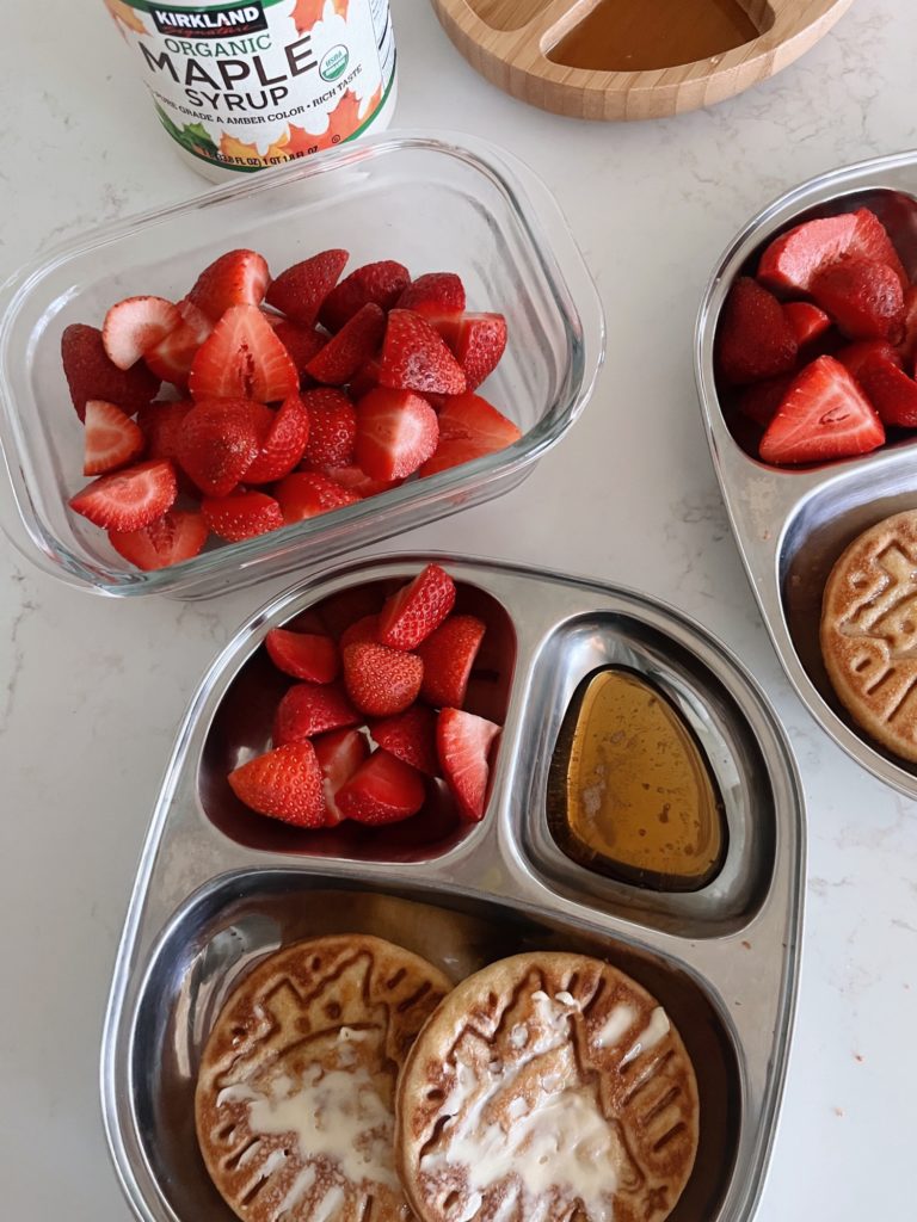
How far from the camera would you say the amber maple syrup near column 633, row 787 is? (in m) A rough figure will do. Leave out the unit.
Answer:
0.41
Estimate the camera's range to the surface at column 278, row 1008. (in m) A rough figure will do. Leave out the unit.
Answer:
0.39
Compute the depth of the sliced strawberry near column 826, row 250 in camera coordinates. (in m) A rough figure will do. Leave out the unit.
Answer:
0.42
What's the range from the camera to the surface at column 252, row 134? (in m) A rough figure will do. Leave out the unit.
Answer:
0.40
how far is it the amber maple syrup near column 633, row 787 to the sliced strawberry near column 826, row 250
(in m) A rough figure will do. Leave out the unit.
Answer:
0.16
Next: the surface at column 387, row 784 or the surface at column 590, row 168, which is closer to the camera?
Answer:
surface at column 387, row 784
